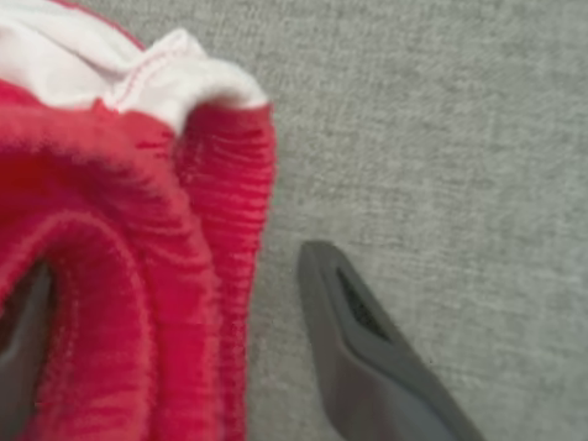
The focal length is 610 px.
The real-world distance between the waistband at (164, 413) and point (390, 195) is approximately 5 centimeters.
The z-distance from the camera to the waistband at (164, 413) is 9 centimeters.
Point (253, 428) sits 9 centimeters from the camera.
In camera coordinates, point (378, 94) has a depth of 11 centimeters.
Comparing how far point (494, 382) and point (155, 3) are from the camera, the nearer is point (494, 382).
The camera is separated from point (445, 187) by 11 centimeters.
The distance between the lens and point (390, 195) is 10 centimeters.
